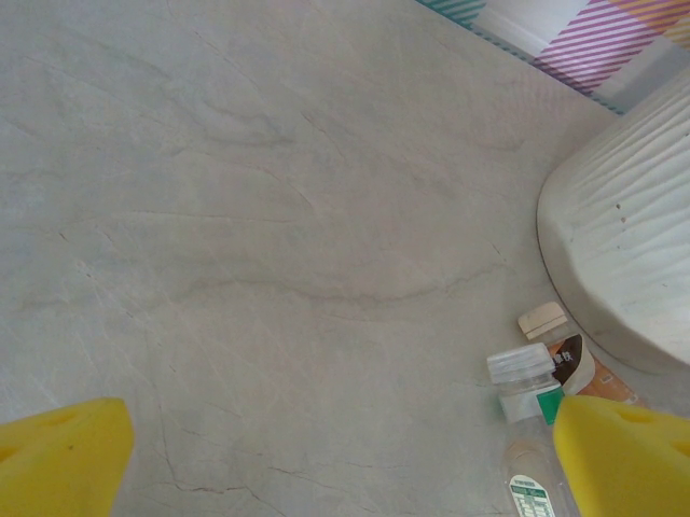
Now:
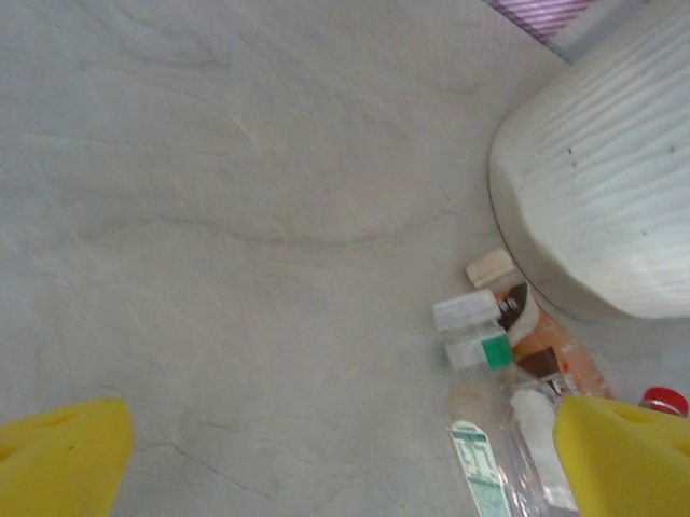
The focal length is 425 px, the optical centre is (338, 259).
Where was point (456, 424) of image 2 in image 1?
[514, 478]
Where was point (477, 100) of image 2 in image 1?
[522, 155]
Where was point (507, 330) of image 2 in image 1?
[562, 383]
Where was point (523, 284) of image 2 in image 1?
[577, 336]
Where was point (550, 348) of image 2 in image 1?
hidden
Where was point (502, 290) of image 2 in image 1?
[556, 342]
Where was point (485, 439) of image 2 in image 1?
[545, 495]
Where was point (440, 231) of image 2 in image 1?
[491, 283]
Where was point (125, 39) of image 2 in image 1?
[208, 126]
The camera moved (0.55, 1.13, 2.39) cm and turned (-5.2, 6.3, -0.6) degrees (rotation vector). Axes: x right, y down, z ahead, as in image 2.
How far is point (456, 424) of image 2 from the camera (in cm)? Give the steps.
Match in image 1: (514, 478)
Lens distortion: small
With the camera's turn undone = (514, 478) rotated by (5.2, -6.3, 0.6) degrees = (454, 426)
Shift in x = 454 − 456 = -2 px, too small to triangulate
Estimated depth ≈ 26.0 cm
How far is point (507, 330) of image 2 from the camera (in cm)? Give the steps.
Match in image 1: (562, 383)
Lens distortion: small
With the camera's turn undone = (562, 383) rotated by (5.2, -6.3, 0.6) degrees = (500, 339)
Shift in y = 339 − 330 = 9 px, too small to triangulate
Estimated depth ≈ 29.0 cm
